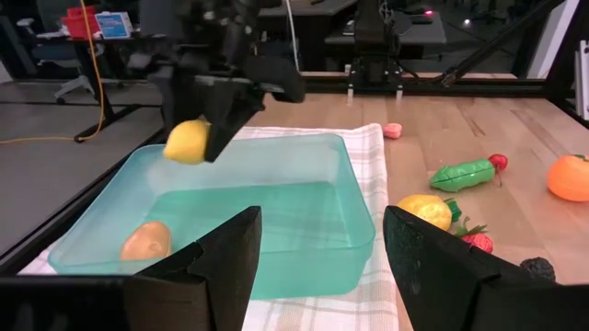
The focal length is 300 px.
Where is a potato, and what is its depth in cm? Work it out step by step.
Position in the image: (145, 240)
Edges: (125, 242), (170, 238)
Apparent span = sqrt((170 - 125)^2 + (242 - 238)^2) = 45 px
Physical span: about 3.9 cm
Depth = focal length * physical span / apparent span = 300 * 3.9 / 45 = 26.0 cm
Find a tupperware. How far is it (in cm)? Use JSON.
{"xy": [304, 197], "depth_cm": 37.5}
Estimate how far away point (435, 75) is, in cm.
67.7
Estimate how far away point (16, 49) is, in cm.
335.2
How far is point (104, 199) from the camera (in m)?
0.29
